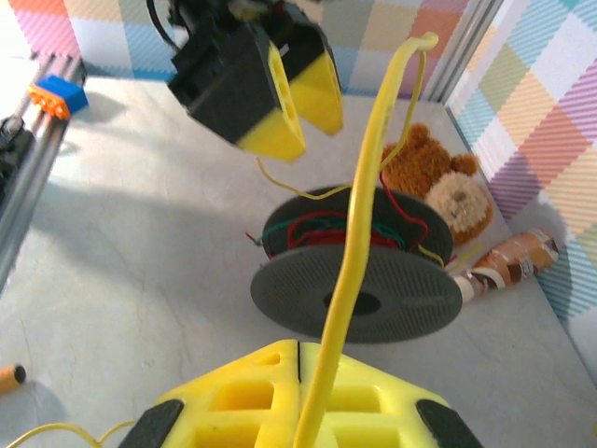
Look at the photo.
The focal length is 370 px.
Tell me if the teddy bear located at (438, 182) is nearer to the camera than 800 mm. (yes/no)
yes
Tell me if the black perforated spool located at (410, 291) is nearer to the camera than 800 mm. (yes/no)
yes
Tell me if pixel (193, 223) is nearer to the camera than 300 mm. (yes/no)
no
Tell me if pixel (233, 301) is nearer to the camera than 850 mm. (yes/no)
yes
